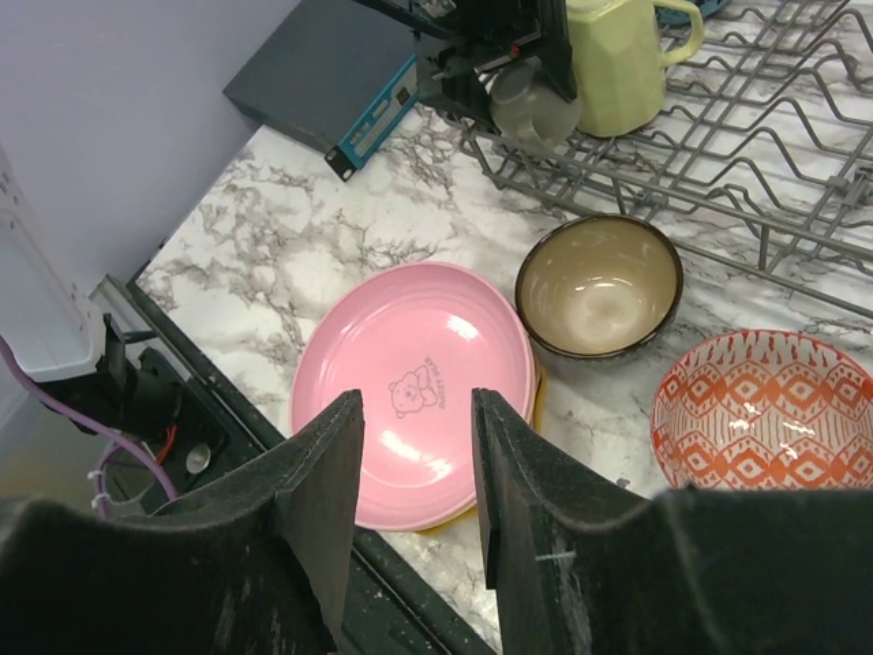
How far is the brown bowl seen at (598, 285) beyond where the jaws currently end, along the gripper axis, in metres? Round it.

approximately 0.21 metres

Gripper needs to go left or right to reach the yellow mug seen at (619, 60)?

right

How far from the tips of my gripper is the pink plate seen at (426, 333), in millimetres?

approximately 271 millimetres

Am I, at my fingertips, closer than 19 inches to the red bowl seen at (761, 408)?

yes

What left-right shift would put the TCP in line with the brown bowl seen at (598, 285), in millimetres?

right 129 millimetres

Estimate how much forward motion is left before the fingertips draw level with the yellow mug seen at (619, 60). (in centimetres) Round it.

approximately 34 centimetres

